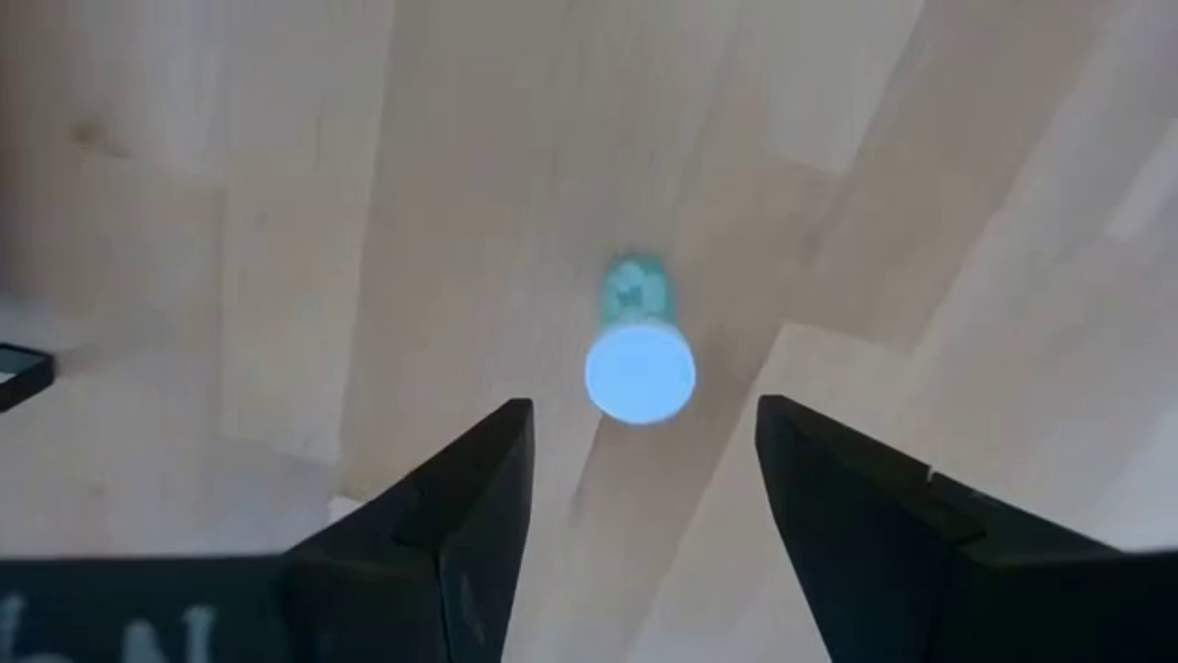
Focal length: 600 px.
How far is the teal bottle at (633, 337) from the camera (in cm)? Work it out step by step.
True size ≈ 2.1 cm
Endpoints: (595, 337), (685, 337)
Size in the image = 685 - 595 = 90 px
Distance from the camera = focal length · true size / size in the image = 600 · 2.1 / 90 = 14.0 cm
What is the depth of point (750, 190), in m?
0.18
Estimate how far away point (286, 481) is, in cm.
23.9
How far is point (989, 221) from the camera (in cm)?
18.4
